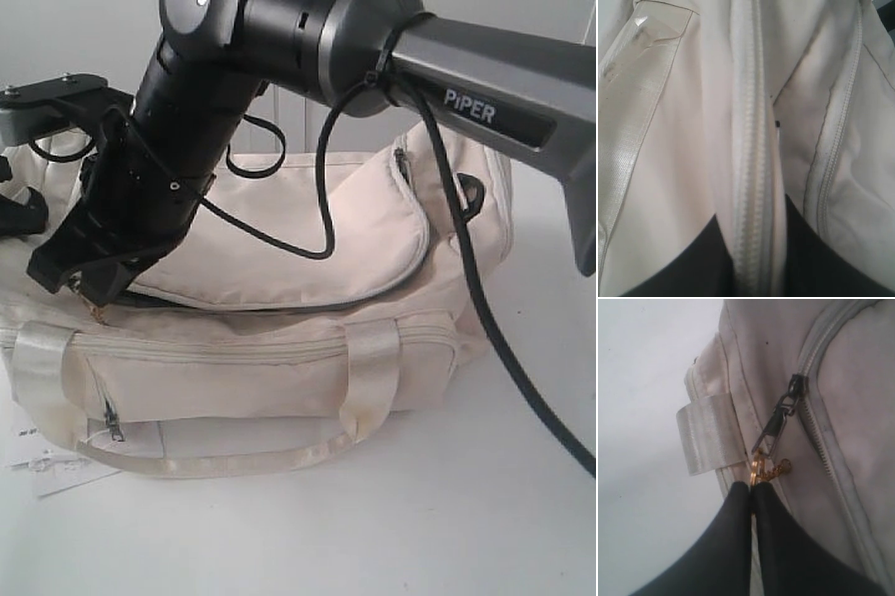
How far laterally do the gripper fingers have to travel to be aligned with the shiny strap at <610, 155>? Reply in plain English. To line the gripper up with the shiny strap at <610, 155>, it needs to move 8.9 centimeters to the left.
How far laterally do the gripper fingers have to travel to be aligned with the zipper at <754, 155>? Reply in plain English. To line the gripper up with the zipper at <754, 155>, it needs to move 0.1 centimeters to the left.
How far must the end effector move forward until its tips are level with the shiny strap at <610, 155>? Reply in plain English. The remaining forward travel before the fingers are even with the shiny strap at <610, 155> is 7.2 centimeters.
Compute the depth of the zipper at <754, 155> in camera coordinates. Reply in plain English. Relative to the camera, the zipper at <754, 155> sits at a depth of 9.2 centimeters.
